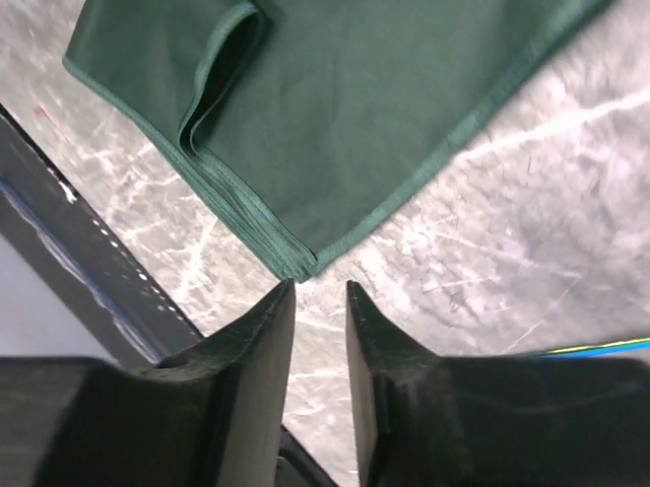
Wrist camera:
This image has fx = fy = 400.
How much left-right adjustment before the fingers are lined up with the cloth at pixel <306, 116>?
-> 0.012 meters left
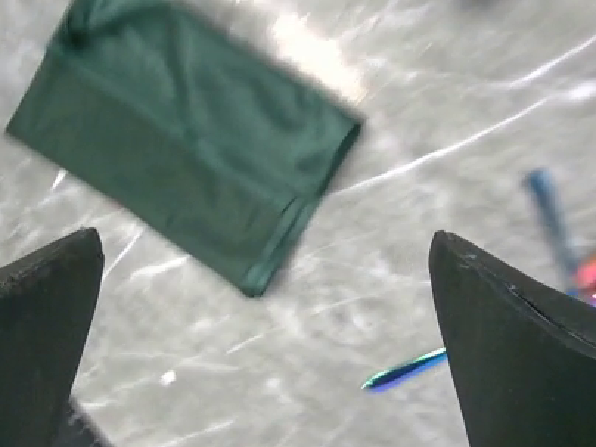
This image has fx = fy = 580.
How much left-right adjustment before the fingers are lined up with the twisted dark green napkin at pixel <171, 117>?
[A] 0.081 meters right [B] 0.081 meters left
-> B
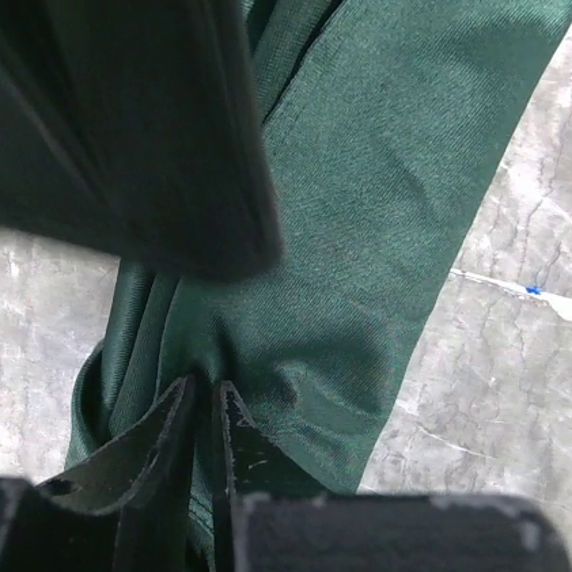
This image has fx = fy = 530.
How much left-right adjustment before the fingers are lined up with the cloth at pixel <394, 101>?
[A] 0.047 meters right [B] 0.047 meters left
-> A
